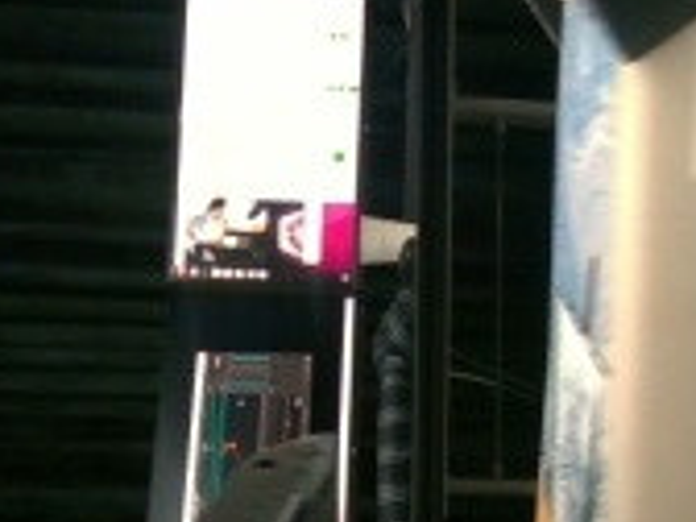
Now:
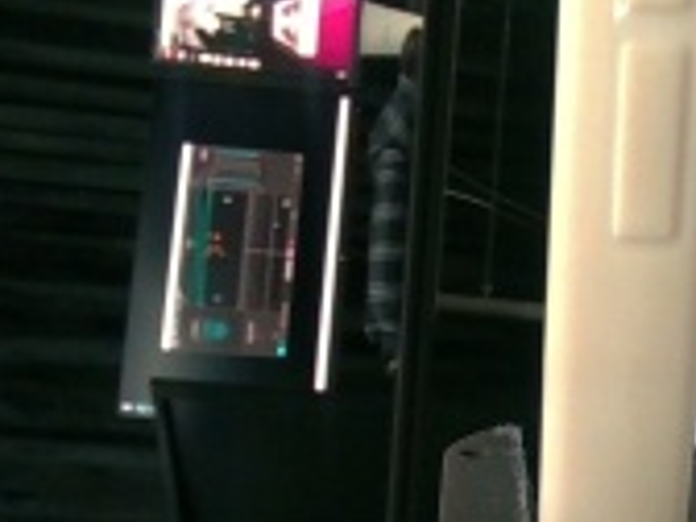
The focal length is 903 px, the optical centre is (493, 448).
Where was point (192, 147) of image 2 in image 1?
[206, 355]
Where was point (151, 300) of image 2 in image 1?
[169, 501]
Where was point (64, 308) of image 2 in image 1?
[86, 512]
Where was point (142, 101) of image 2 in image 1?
[159, 310]
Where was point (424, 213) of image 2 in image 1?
[428, 413]
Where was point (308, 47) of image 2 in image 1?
[313, 255]
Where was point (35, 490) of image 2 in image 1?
out of view
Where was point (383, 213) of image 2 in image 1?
[389, 416]
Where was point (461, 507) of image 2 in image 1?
on the gripper
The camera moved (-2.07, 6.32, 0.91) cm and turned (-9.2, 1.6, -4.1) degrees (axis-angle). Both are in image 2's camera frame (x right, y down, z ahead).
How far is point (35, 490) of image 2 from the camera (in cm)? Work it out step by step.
In image 1: out of view, so can't triangulate
Depth by eye ≈ 197.3 cm
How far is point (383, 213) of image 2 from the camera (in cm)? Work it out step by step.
In image 1: (389, 416)
Lens distortion: small
Corrected for the turn = (389, 416) rotated by (9.2, -1.6, 4.1) degrees = (369, 260)
Disparity in y = 260 − 213 = 47 px
Pixels from centre = 260 − 448 = -188 px
Depth = (focal length × move down − pixels from centre × move ahead) / disparity = (903 × 6.32 − (-188) × 0.91) / 47 = (5706.96 − (-171.08)) / 47 = 5878.04 / 47 = 125.1 cm
